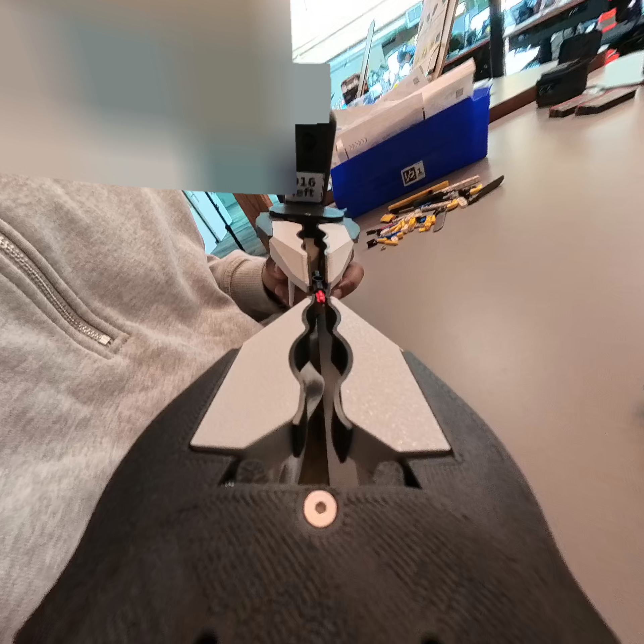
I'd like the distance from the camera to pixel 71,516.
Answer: Its depth is about 0.111 m.
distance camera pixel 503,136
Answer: Maybe 0.535 m.
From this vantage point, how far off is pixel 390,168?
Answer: The camera is 0.493 m from pixel 390,168.
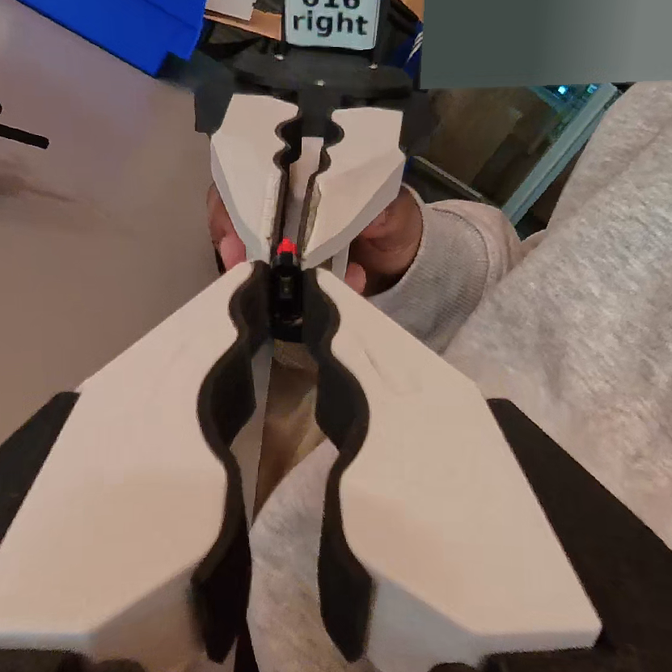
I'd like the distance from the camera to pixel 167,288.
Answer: Its depth is about 0.305 m.
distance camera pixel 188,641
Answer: Maybe 0.070 m.
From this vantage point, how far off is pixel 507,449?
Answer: The camera is 0.088 m from pixel 507,449.
